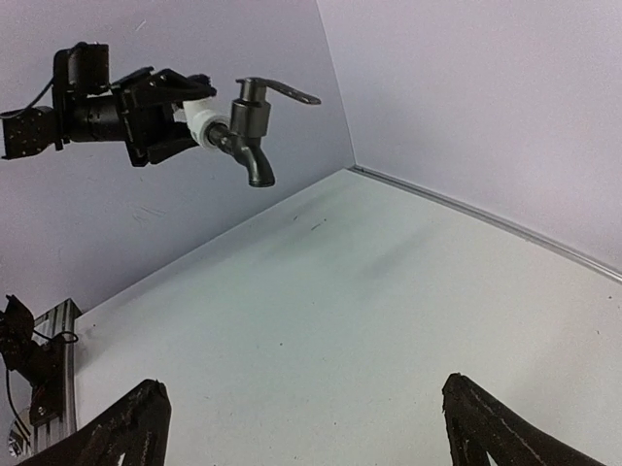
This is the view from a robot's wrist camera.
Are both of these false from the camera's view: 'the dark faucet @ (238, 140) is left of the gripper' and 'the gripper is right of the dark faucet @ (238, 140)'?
no
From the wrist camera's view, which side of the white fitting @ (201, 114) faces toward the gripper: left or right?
right
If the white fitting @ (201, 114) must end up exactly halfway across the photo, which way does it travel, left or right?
right
